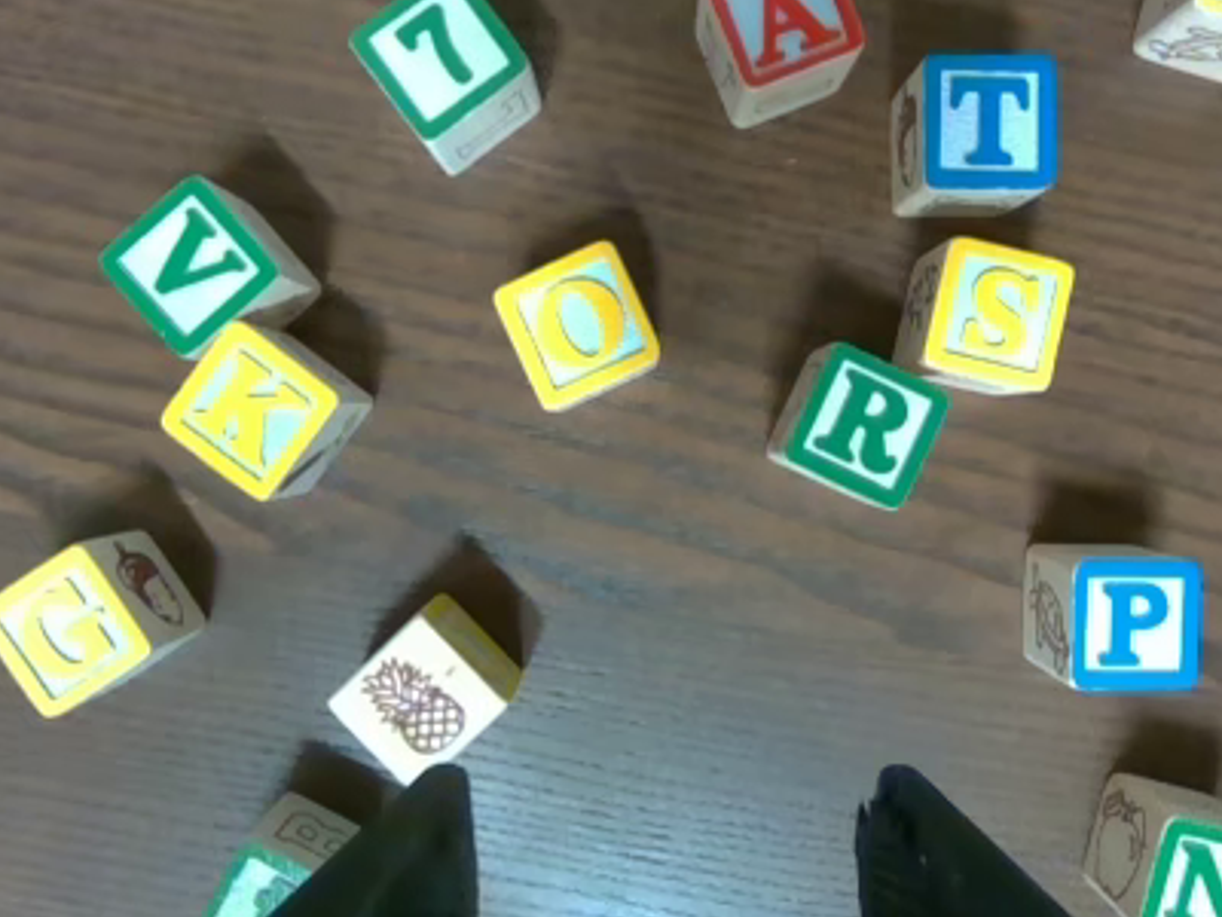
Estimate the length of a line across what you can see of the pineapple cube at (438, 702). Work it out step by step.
Real span ≈ 3.0 cm
Edges: (381, 645), (474, 738)
Span in pixels = √((474 − 381)² + (738 − 645)²) = 132 px
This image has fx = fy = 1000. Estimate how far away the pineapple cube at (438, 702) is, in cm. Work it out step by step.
Depth = focal length × real span / span in pixels = 1000 × 3.0 / 132 = 22.7 cm
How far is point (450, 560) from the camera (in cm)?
25.3
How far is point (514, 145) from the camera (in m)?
0.249
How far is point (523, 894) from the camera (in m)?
0.258
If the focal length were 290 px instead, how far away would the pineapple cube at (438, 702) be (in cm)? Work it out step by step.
Depth = focal length × real span / span in pixels = 290 × 3.0 / 132 = 6.6 cm
